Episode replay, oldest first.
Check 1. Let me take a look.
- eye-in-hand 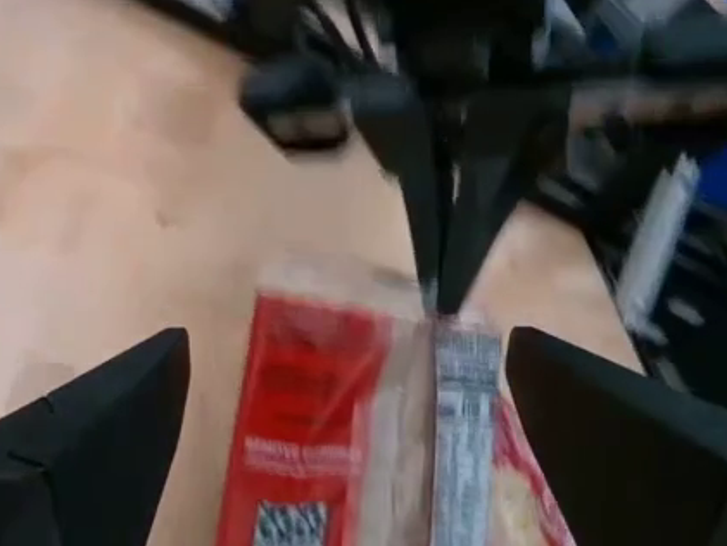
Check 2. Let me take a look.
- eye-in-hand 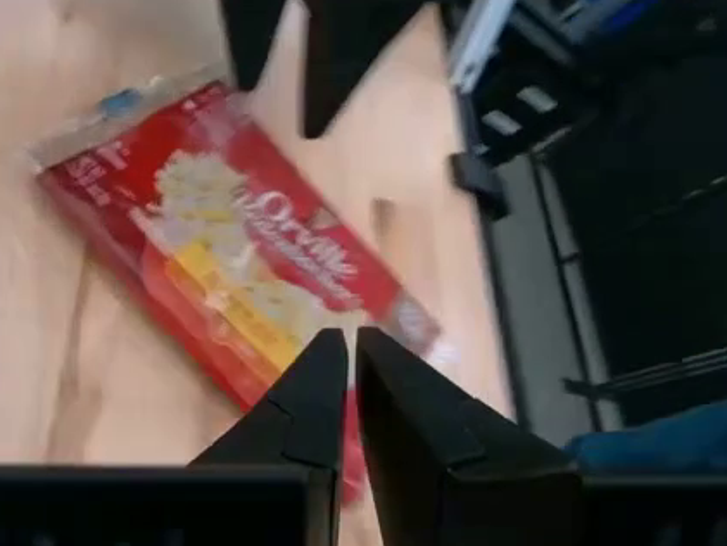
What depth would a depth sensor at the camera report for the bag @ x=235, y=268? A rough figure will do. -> roughly 211 millimeters
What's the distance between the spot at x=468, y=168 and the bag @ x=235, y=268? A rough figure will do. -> roughly 214 millimeters
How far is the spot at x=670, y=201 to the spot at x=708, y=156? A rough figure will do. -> roughly 193 millimeters
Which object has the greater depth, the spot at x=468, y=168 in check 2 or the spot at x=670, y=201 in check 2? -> the spot at x=670, y=201 in check 2
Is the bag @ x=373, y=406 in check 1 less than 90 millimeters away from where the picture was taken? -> no
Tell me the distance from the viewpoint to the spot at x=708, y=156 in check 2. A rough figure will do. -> roughly 2149 millimeters
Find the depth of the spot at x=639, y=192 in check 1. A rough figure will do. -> roughly 530 millimeters
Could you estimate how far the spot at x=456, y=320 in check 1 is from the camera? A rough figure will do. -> roughly 198 millimeters
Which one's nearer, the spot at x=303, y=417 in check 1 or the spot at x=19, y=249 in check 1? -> the spot at x=303, y=417 in check 1
